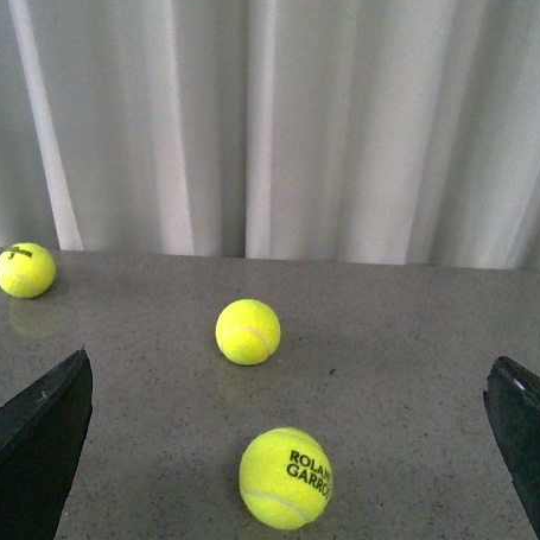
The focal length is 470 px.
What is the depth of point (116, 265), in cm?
66.6
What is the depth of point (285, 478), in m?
0.32
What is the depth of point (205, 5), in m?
0.52
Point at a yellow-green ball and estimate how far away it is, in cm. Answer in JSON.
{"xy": [285, 469], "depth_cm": 32.3}
